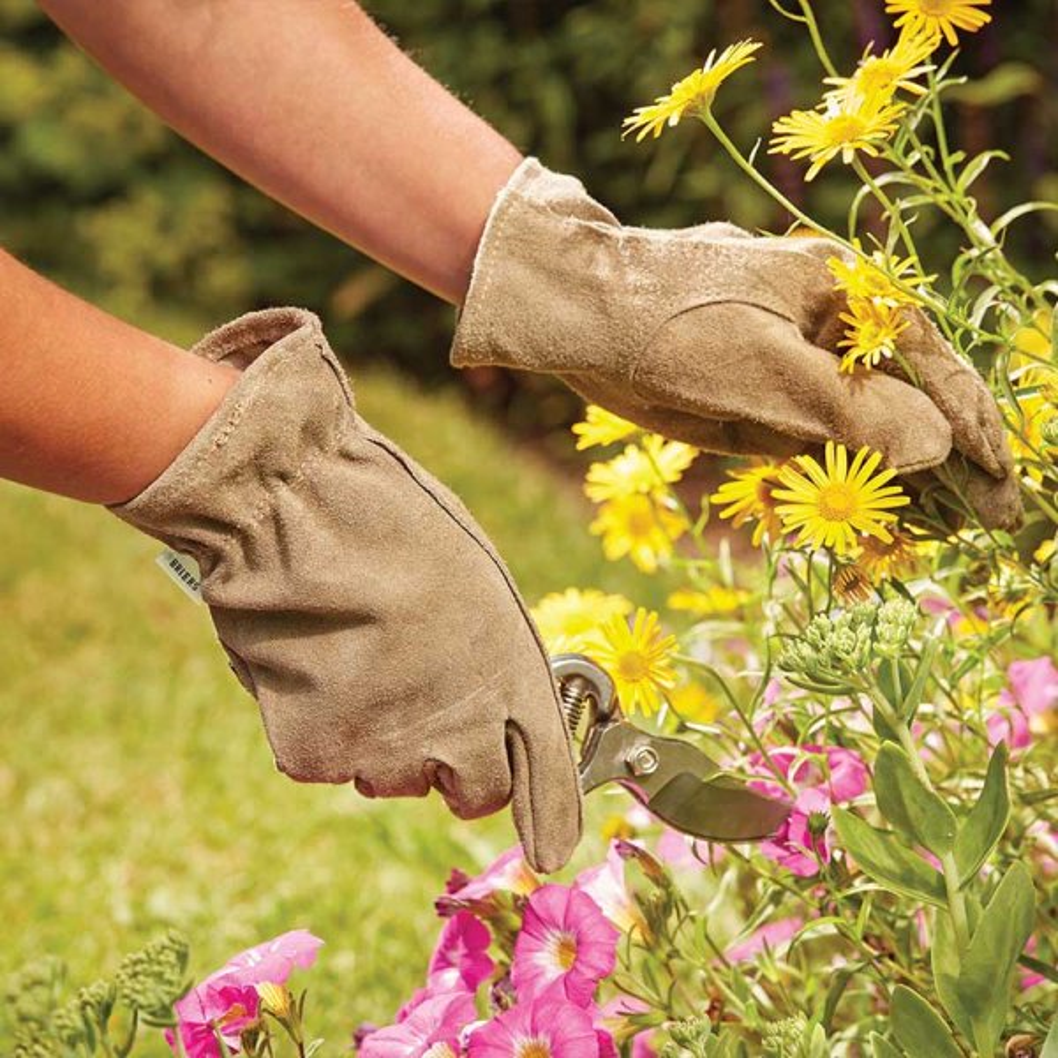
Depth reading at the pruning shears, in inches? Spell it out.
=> forty-one inches
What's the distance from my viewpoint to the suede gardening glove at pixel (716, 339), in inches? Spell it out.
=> forty-one inches
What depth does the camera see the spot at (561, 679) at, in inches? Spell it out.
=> forty-one inches
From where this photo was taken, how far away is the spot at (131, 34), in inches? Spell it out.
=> forty-five inches
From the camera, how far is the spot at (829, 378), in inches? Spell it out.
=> forty inches
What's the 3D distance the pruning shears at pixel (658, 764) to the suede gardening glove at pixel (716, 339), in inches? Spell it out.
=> seven inches
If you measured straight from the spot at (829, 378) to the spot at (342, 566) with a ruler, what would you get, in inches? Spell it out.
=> eight inches
